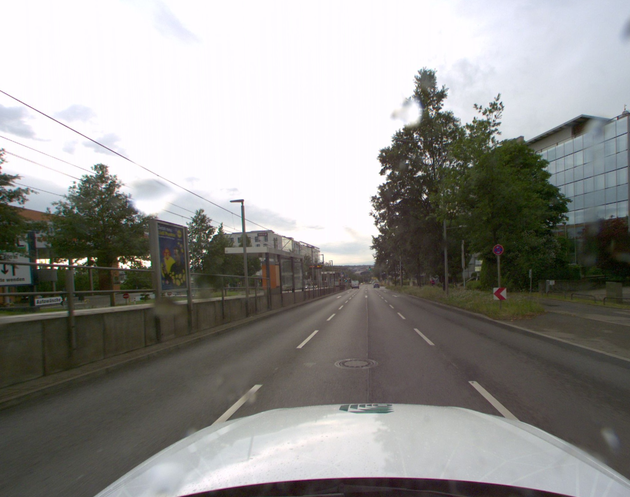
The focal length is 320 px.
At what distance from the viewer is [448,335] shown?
8591 millimetres

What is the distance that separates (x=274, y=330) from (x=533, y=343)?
771cm

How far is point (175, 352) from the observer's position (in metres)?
7.96

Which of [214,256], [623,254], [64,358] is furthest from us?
[214,256]

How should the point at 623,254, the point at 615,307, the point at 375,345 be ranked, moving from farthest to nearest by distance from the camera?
the point at 623,254 → the point at 615,307 → the point at 375,345

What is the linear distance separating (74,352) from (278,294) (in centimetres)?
1370

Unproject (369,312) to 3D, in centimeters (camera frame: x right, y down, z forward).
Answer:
(296, 337, 1666)

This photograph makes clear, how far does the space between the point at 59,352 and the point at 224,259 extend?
57.2 metres

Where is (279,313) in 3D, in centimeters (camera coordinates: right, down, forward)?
(-179, 345, 1735)

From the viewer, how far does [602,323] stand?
9.05 metres

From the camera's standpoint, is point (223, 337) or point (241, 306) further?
point (241, 306)

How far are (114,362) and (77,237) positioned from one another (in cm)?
3079

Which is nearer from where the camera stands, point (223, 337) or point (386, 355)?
point (386, 355)

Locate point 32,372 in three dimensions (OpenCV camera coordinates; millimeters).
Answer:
(-4398, 1971, 5654)

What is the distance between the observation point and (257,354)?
731 cm

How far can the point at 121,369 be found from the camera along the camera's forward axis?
6482 mm

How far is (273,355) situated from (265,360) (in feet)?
1.17

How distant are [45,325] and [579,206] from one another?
49.4 meters

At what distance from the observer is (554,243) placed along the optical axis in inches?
942

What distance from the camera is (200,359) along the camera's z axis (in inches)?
279

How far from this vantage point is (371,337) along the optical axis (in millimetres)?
8996

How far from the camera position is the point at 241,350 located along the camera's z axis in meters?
7.86

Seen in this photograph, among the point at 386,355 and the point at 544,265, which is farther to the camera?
the point at 544,265
